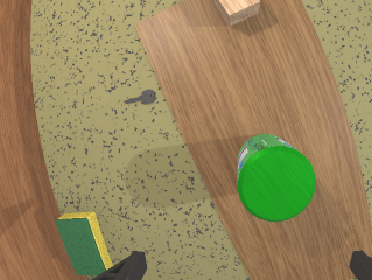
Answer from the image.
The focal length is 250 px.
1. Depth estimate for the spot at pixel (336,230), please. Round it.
That's 30 centimetres.
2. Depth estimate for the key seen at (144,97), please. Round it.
That's 33 centimetres.
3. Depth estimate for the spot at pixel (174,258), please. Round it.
That's 36 centimetres.
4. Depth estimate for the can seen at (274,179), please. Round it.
That's 20 centimetres.
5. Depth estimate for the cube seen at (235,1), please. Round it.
That's 26 centimetres.
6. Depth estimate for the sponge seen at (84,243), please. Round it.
That's 36 centimetres.
